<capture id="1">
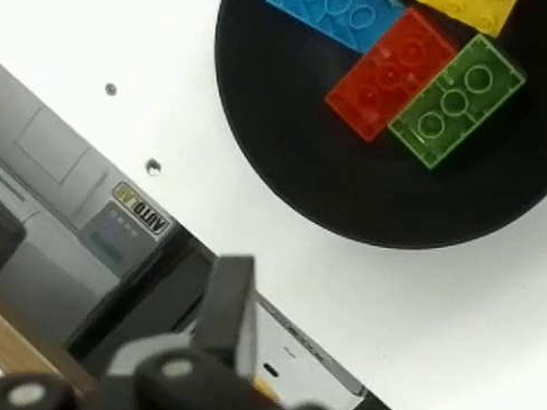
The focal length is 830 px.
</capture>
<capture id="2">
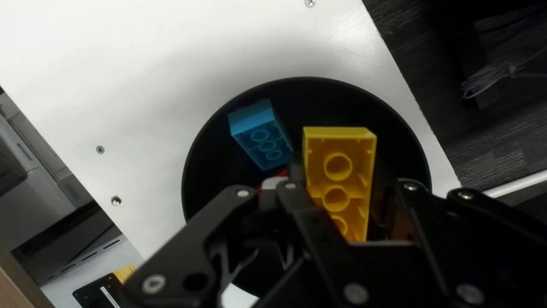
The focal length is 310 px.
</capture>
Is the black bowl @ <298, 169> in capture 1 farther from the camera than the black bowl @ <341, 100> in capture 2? yes
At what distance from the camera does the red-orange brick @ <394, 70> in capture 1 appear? 0.406 meters
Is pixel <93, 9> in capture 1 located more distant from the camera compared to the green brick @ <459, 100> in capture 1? yes
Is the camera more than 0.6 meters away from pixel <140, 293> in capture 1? yes
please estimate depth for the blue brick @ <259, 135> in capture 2 0.225 meters
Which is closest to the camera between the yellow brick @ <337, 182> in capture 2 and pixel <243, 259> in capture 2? pixel <243, 259> in capture 2
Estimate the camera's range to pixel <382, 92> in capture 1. 0.411 meters
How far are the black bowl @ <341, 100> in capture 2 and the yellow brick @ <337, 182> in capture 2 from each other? 0.077 meters
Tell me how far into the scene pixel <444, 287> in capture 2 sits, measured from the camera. 0.070 meters
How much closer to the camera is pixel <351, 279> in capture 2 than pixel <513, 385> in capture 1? 0.405 meters
